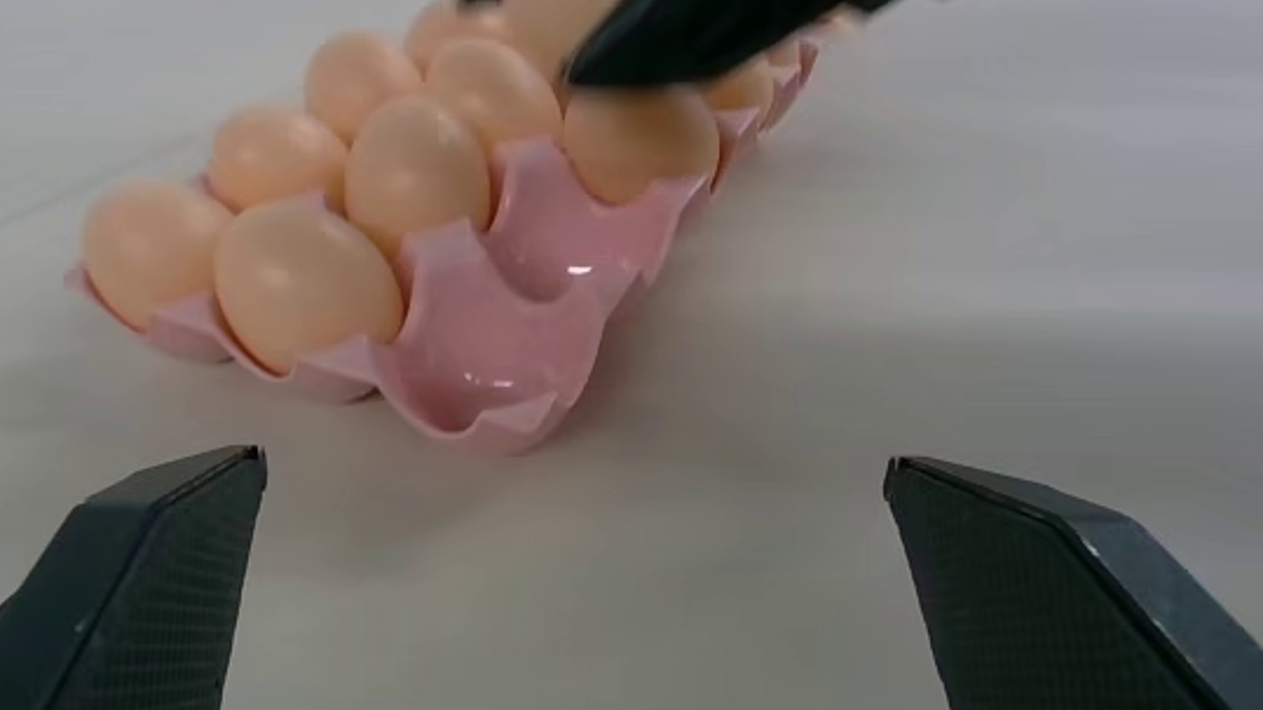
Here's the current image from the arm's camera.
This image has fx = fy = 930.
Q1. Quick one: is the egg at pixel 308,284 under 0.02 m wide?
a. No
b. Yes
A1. a

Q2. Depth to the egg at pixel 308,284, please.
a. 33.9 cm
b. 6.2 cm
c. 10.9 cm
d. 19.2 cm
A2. d

